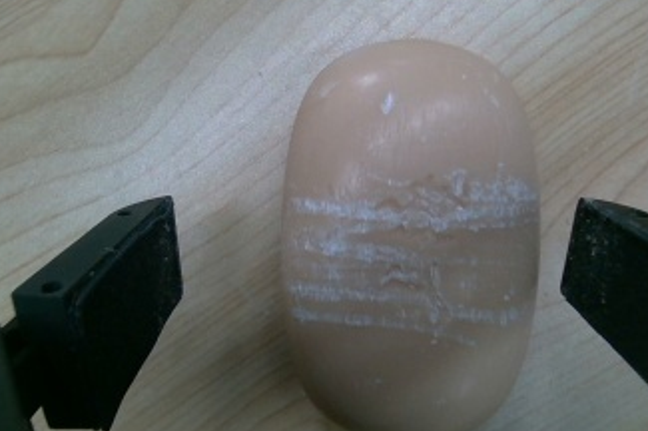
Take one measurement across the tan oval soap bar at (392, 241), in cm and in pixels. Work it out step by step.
Real span: about 5.7 cm
Edge pixels: (282, 241), (539, 241)
Span in the image = 539 - 282 = 257 px
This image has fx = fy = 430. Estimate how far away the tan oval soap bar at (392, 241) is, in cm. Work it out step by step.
Distance from the camera = focal length * real span / span in the image = 430 * 5.7 / 257 = 9.5 cm
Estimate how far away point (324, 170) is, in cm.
9.3
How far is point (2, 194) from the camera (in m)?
0.118
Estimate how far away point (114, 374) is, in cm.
6.9
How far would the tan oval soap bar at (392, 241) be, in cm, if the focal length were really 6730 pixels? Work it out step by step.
Distance from the camera = focal length * real span / span in the image = 6730 * 5.7 / 257 = 149.3 cm
